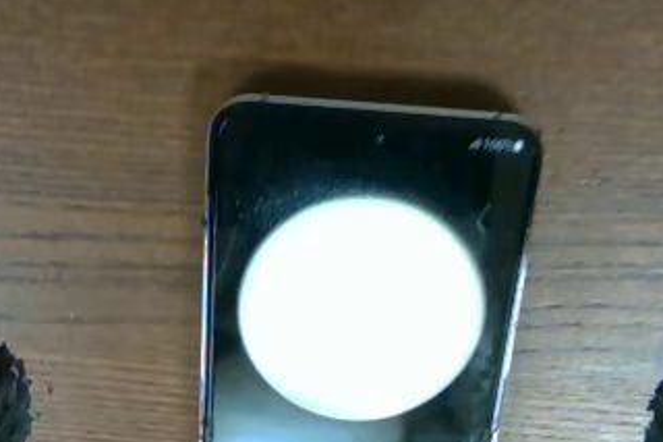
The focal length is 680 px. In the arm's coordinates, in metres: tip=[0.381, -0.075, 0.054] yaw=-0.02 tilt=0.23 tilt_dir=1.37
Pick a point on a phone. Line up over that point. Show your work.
Phone: pixel (373, 196)
Spot straight below the gripper: (338, 262)
Gap right in the image ~ 0.008 m
Gap up in the image ~ 0.015 m
Image right, in the arm's axes = (cos(yaw), sin(yaw)) = (cos(-0.02), sin(-0.02)) = (1.000, -0.020)
Image up, in the arm's axes = (-sin(yaw), cos(yaw)) = (0.020, 1.000)
Move = gap right * image right + gap up * image up = 0.008 * (1.000, -0.020) + 0.015 * (0.020, 1.000) = (0.008, 0.015) m
Target = tip + move = (0.381, -0.075) + (0.008, 0.015) = (0.389, -0.060) m
Distance to move = sqrt(0.008**2 + 0.015**2) = 0.017 m
Lined up to begin with (within 0.02 m)? 0.017 < 0.02, so yes
